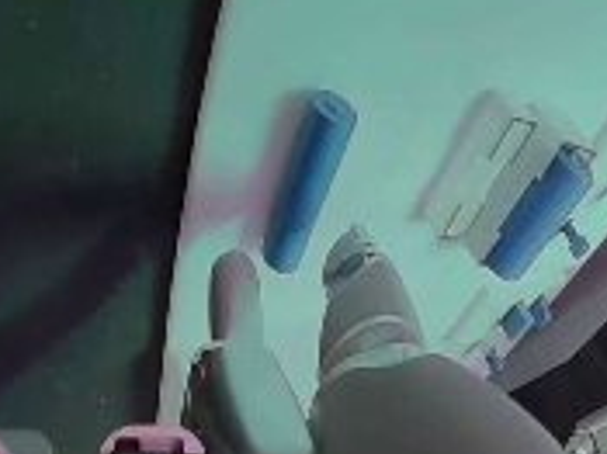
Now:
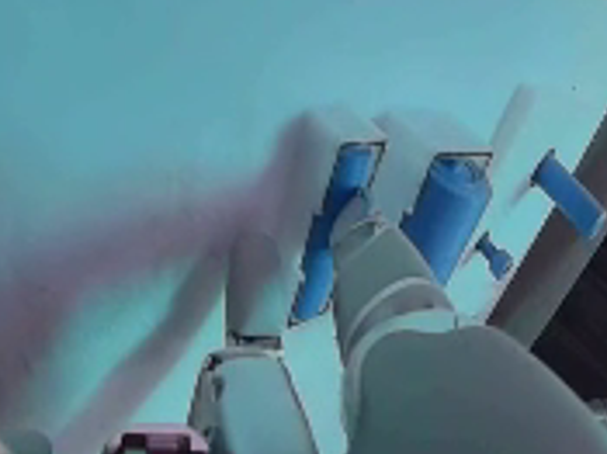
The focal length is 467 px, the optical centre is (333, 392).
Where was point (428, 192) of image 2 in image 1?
[554, 168]
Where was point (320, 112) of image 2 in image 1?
[499, 91]
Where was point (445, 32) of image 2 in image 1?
[580, 59]
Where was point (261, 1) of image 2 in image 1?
[491, 11]
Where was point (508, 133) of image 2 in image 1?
[604, 141]
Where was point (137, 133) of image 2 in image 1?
[408, 66]
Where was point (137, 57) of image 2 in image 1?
[425, 20]
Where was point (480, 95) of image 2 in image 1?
[590, 108]
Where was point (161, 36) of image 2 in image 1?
[440, 13]
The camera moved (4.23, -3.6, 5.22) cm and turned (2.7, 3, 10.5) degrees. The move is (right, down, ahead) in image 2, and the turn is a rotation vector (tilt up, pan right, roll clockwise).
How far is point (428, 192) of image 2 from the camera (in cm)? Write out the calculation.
In image 1: (554, 168)
Lens distortion: too large to triangulate
Depth by eye ≈ 13.7 cm
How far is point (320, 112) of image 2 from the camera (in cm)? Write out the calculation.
In image 1: (499, 91)
Lens distortion: too large to triangulate
Depth by eye ≈ 11.7 cm
